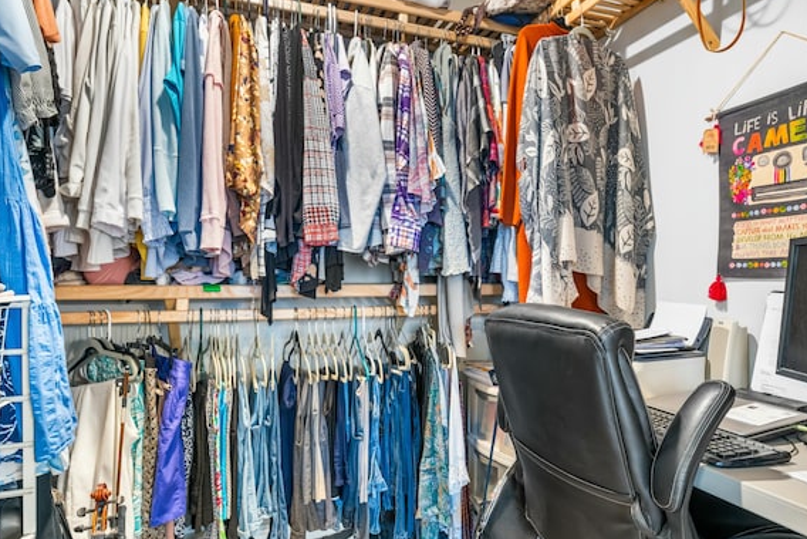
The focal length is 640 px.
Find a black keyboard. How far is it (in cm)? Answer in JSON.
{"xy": [726, 447], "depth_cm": 129.8}
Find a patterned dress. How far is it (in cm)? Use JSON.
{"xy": [583, 178], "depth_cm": 205.4}
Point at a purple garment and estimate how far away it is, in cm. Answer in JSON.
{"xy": [402, 164], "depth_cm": 208.8}
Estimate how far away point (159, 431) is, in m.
1.901
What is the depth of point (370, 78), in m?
2.109
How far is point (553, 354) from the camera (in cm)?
120.0
